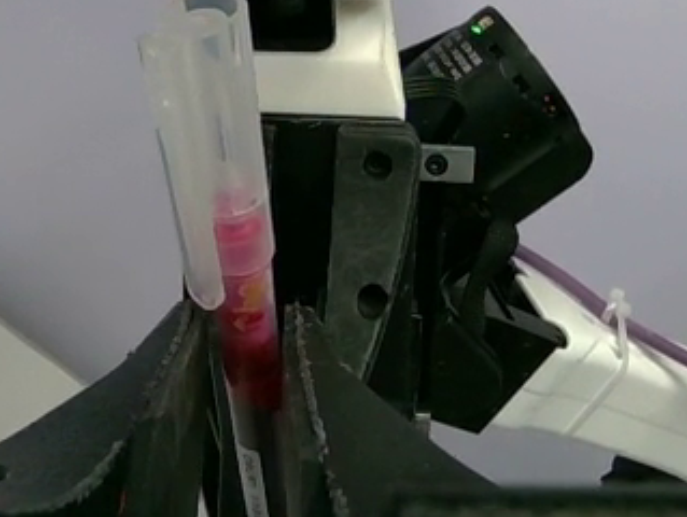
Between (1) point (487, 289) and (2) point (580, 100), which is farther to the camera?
(2) point (580, 100)

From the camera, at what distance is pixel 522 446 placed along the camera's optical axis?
836 millimetres

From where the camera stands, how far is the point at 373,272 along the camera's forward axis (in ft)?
0.675

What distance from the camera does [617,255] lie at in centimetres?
76.0

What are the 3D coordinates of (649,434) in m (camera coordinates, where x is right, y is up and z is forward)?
(0.142, -0.082, 0.409)

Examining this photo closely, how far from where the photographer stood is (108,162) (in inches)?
31.03

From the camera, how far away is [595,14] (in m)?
0.690

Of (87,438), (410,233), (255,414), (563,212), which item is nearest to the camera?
(87,438)

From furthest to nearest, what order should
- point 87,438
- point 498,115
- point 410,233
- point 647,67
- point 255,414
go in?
point 647,67 > point 498,115 > point 410,233 > point 255,414 > point 87,438

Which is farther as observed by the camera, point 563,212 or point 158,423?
point 563,212

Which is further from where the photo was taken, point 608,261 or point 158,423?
point 608,261

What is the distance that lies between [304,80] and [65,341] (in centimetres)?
70.7

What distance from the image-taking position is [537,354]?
354mm

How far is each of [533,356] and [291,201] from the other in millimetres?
171

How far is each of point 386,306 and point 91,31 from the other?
63.1cm

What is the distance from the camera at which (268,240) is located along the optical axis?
123mm

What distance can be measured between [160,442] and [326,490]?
2.2 cm

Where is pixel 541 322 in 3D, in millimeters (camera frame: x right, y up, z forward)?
(83, -26, 364)

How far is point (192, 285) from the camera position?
12.6 cm

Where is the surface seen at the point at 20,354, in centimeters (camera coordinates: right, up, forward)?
(-31.2, -9.3, 79.5)

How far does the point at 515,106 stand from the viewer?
284mm

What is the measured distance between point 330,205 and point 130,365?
11.6 cm

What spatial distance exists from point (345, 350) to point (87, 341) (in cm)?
71.3
